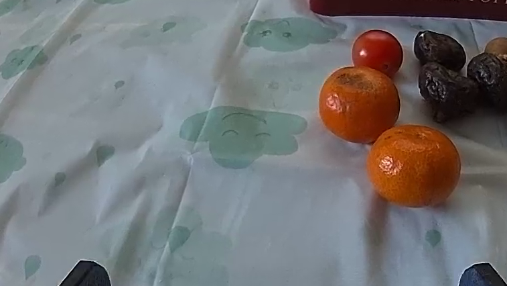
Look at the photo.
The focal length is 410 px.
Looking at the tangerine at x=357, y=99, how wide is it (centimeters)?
Probably around 4 centimeters.
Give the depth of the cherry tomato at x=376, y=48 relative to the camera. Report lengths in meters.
Close to 0.23 meters.
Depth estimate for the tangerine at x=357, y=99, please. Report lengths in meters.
Estimated at 0.20 meters.
